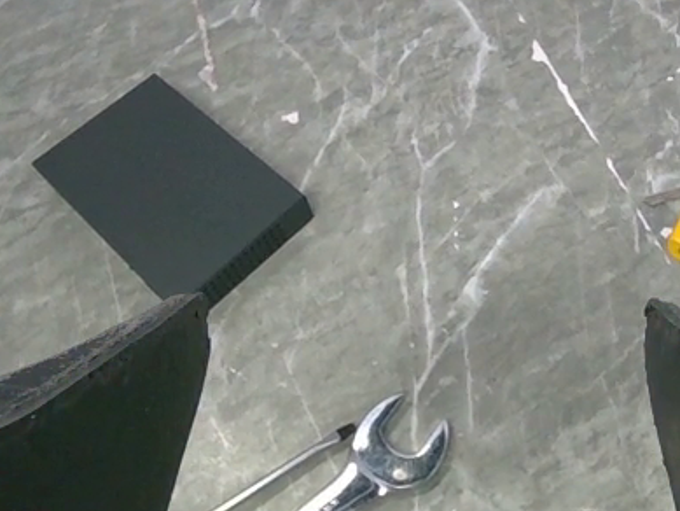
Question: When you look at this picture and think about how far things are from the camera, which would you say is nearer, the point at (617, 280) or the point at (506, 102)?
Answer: the point at (617, 280)

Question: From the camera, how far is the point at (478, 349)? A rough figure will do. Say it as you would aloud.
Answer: forty-two centimetres

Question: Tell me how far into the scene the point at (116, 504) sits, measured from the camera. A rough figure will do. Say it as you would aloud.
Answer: twelve centimetres

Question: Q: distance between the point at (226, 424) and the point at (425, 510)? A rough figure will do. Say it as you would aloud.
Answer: twelve centimetres

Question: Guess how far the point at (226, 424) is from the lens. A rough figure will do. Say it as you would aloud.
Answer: forty-three centimetres

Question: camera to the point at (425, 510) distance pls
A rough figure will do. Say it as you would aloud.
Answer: thirty-eight centimetres

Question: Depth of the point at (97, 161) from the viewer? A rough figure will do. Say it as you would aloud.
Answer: fifty-one centimetres

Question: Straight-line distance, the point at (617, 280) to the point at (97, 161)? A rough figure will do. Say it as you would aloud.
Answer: thirty-three centimetres

